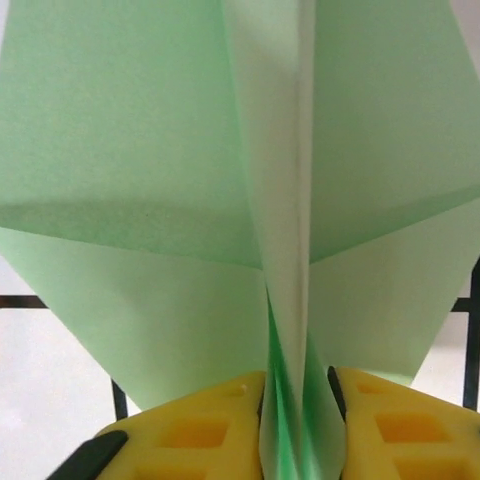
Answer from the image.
<question>Does the hand's line of travel pass the paper at pixel x=236, y=187 at a distance of 3 cm or less?
A. Yes
B. No</question>
<answer>B</answer>
<question>Is the paper at pixel x=236, y=187 beyond where the jaws end up after a 1 cm advance along their pointing direction?
A. Yes
B. No</question>
<answer>A</answer>
